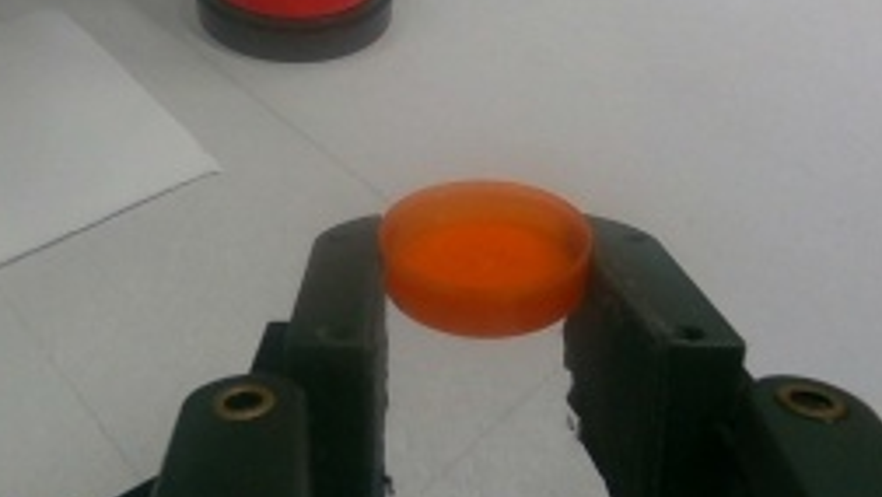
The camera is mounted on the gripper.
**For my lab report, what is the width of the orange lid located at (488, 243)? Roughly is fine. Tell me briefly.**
Looks like 22 mm.

